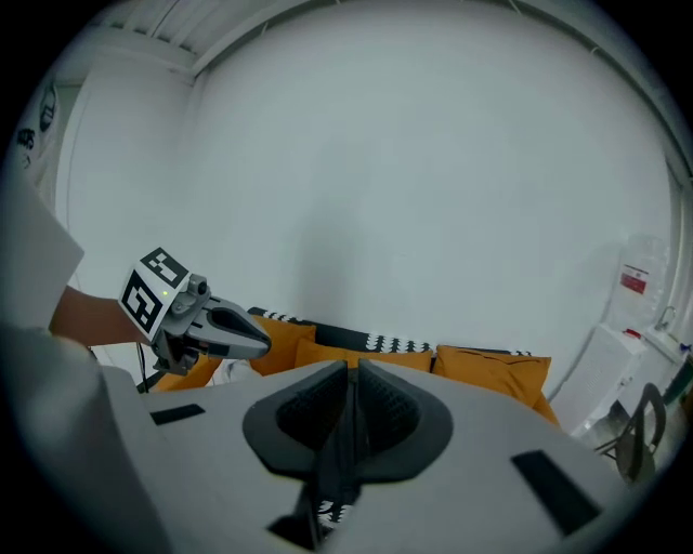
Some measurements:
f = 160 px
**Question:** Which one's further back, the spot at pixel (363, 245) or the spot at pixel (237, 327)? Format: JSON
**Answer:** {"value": "spot at pixel (363, 245)"}

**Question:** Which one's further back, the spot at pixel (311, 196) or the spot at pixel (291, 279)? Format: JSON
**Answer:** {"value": "spot at pixel (291, 279)"}

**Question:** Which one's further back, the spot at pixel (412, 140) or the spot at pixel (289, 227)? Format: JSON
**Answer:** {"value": "spot at pixel (289, 227)"}

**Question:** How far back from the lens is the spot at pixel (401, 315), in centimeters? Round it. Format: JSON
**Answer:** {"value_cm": 70}

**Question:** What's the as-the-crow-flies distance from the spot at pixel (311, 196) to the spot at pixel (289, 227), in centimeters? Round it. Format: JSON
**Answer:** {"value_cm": 18}

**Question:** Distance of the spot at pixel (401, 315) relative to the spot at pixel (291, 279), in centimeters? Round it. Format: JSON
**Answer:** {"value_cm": 56}

